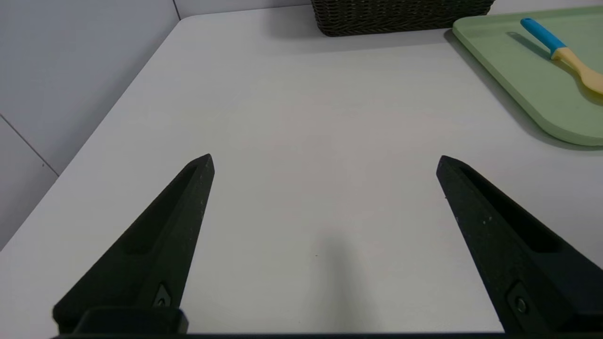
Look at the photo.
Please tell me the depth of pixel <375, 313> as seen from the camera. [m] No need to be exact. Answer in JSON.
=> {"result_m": 0.17}
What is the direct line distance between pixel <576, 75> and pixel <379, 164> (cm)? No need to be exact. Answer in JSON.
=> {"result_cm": 25}
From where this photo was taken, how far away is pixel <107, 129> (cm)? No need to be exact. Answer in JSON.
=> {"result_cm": 32}
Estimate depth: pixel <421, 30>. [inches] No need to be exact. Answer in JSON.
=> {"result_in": 17}
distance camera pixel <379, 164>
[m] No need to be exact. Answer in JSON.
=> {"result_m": 0.25}
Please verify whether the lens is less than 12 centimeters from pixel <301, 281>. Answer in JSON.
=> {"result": false}
